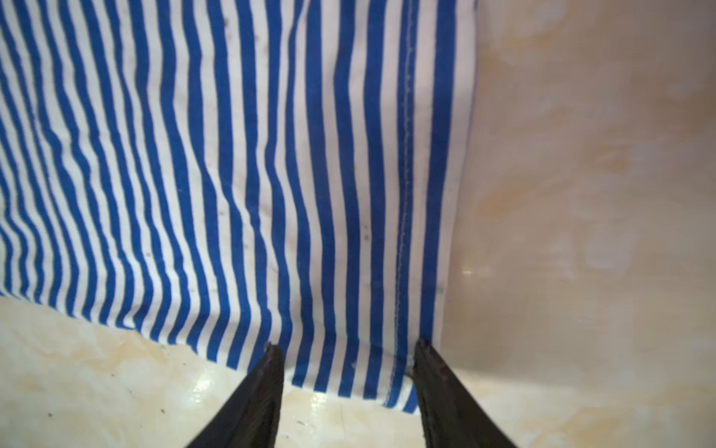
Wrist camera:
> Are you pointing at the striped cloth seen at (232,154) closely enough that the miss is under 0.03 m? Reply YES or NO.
NO
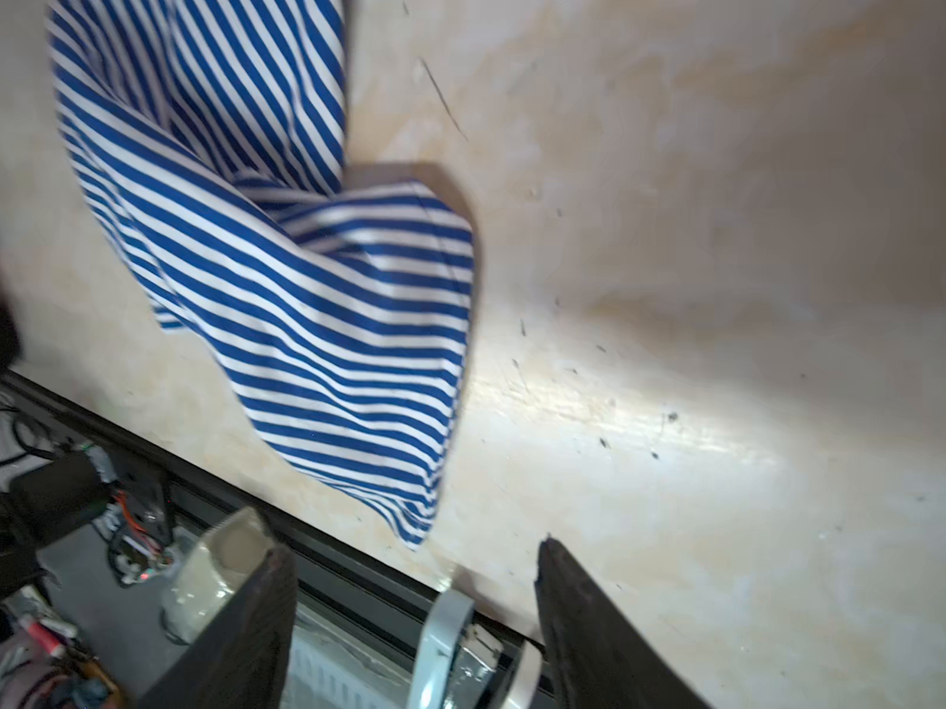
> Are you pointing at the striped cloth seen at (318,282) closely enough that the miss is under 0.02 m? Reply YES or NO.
NO
